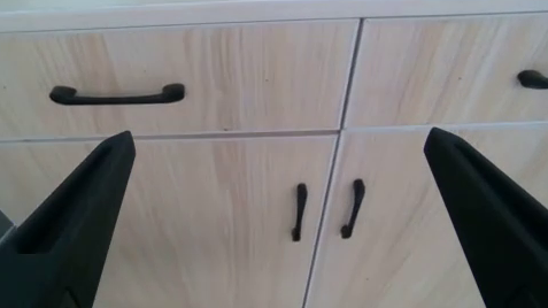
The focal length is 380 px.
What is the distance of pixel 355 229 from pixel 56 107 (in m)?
0.443

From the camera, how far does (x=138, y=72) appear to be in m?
0.363

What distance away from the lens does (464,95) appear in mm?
424

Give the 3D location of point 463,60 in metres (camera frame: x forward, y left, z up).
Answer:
(0.389, -0.192, 0.095)

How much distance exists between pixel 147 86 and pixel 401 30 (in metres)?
0.254

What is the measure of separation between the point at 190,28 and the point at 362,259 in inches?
19.71

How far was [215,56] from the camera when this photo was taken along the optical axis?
35.9cm

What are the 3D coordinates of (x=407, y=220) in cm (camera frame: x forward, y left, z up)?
(58.2, -20.3, -10.1)

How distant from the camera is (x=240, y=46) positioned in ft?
1.156

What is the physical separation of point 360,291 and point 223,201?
0.399 m

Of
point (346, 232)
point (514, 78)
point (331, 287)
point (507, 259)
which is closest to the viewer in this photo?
point (507, 259)

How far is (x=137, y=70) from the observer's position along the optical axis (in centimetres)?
36.1

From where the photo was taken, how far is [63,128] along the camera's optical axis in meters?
0.415

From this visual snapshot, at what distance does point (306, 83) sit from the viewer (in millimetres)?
399

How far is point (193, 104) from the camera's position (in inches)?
15.86

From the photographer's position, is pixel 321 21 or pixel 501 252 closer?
pixel 501 252

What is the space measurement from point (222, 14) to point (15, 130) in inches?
11.06

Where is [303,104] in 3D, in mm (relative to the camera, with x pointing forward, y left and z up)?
(422, -33, 56)

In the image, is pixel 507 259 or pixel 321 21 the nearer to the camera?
pixel 507 259

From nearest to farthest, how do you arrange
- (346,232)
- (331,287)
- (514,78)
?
(514,78)
(346,232)
(331,287)

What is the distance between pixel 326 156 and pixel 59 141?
0.326 m

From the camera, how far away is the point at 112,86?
37.2cm

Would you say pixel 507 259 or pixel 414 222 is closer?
pixel 507 259
